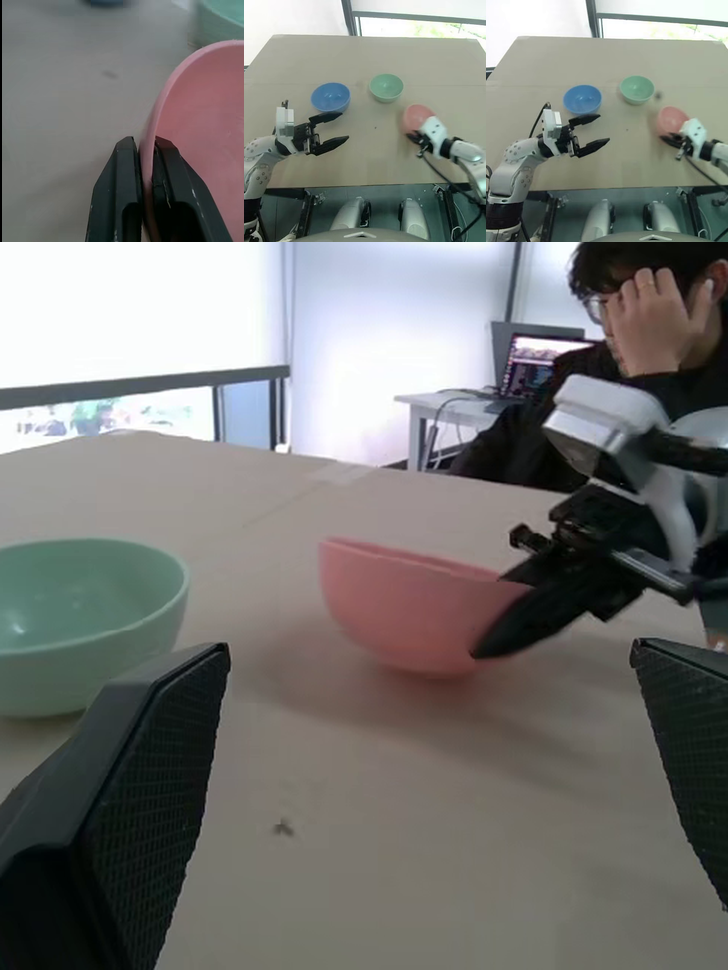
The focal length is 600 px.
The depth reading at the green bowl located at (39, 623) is 347 mm.
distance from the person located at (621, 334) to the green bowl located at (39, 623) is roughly 753 mm
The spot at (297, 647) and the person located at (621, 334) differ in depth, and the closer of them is the spot at (297, 647).
